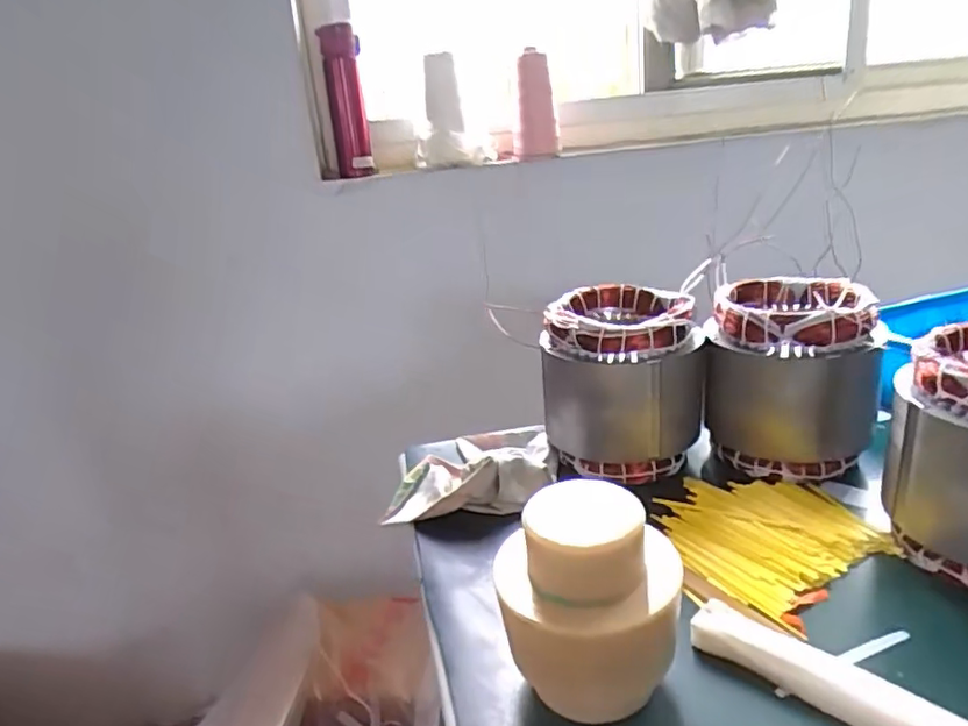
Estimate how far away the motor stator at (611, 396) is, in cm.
69.2
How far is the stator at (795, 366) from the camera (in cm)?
66.7
